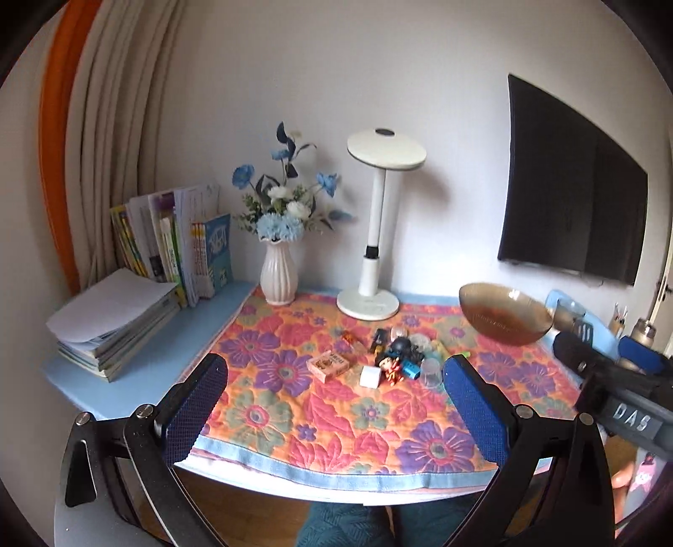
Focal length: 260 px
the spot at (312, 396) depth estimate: 0.37 metres
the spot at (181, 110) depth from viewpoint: 0.58 metres
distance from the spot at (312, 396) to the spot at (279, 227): 0.36 metres
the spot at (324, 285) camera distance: 0.77 metres
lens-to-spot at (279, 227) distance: 0.55 metres
